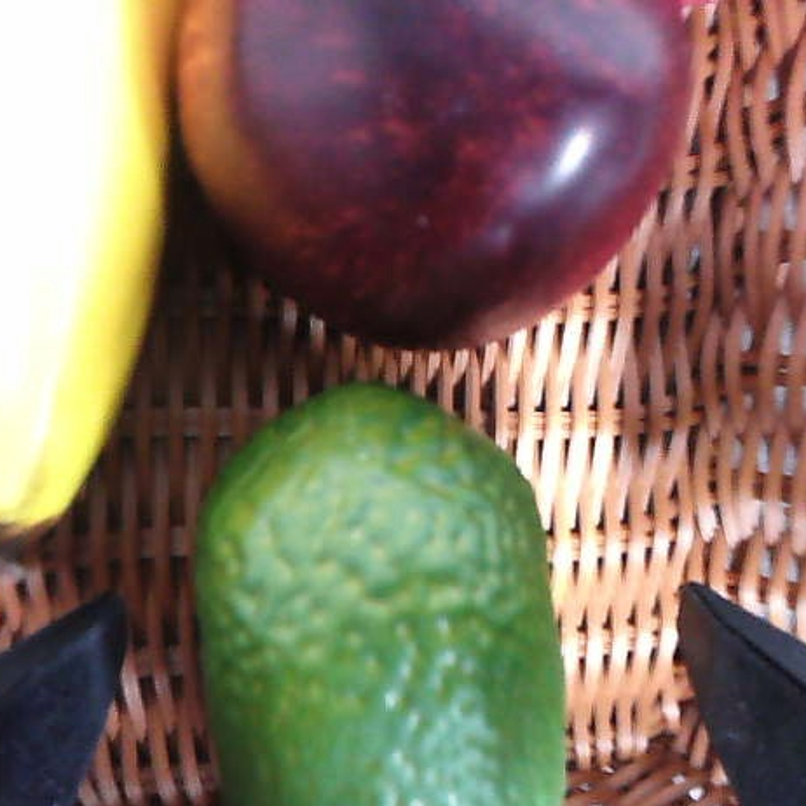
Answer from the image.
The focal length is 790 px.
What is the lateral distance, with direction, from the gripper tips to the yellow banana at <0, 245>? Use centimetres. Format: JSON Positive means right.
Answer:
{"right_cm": -5.1}
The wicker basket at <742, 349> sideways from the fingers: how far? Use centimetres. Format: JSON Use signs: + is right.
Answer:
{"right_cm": 6.2}
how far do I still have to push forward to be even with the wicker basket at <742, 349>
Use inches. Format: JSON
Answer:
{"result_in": 1.5}
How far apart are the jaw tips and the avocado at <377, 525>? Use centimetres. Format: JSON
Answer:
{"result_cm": 3.2}
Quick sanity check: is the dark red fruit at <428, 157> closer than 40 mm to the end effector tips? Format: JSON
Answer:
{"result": false}
